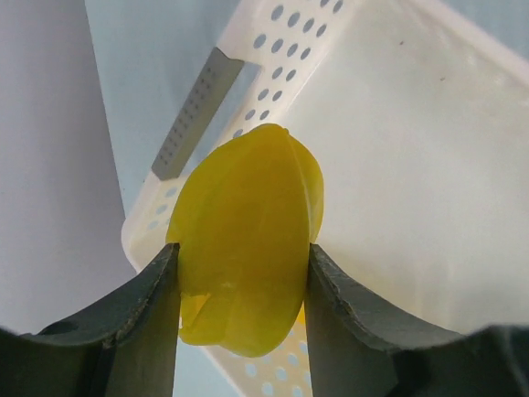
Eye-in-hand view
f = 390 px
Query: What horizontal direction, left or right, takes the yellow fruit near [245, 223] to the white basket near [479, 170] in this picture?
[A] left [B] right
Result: B
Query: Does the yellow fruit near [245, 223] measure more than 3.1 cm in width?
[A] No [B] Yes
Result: B
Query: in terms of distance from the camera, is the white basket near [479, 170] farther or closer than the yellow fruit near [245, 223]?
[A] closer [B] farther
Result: B
